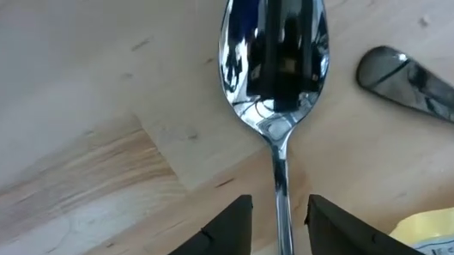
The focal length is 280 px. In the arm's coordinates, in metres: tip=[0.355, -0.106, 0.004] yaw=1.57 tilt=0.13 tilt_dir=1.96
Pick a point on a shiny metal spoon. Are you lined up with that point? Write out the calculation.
Shiny metal spoon: pixel (274, 39)
Where the gripper would land: (275, 189)
Offset right in the picture ≈ -0.003 m
Offset up in the picture ≈ 0.062 m
Picture right, in the arm's axes = (cos(yaw), sin(yaw)) = (cos(1.57), sin(1.57)) = (0.001, 1.000)
Picture up, in the arm's axes = (-sin(yaw), cos(yaw)) = (-1.000, 0.001)
Move = offset right × picture right + offset up × picture up = -0.003 × (0.001, 1.000) + 0.062 × (-1.000, 0.001) = (-0.062, -0.003) m
Goal = tip + move = (0.355, -0.106) + (-0.062, -0.003) = (0.293, -0.109) m
Distance to move = √((-0.062)² + (-0.003)²) = 0.062 m
Lined up (within 0.02 m)? 0.062 ≥ 0.02, so no
